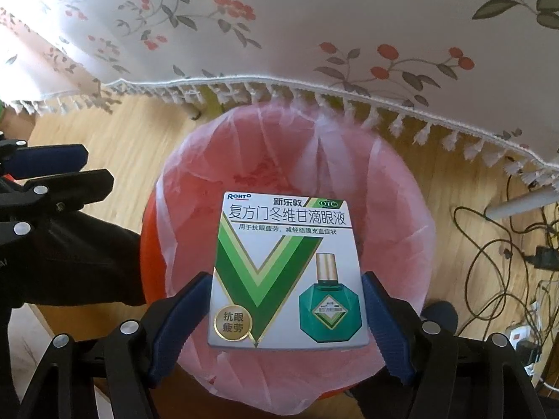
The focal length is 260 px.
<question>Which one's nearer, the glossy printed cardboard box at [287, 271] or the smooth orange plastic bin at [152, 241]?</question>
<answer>glossy printed cardboard box</answer>
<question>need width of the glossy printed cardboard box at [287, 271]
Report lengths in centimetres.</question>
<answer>6.7</answer>
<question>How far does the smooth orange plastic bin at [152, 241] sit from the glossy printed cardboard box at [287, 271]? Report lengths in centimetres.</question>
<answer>20.7</answer>
